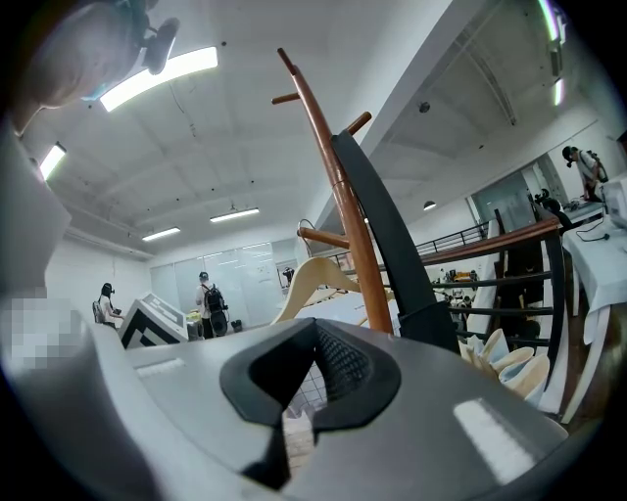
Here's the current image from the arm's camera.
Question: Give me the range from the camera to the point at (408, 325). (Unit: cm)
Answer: Roughly 12.9 cm.

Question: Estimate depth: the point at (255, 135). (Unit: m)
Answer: Roughly 2.220 m.

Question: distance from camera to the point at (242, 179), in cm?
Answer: Roughly 322.4 cm.

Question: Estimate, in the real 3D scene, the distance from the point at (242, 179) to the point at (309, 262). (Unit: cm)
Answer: Roughly 387.1 cm.

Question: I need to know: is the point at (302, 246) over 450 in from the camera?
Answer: Nope.

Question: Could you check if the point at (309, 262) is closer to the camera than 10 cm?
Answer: Nope.

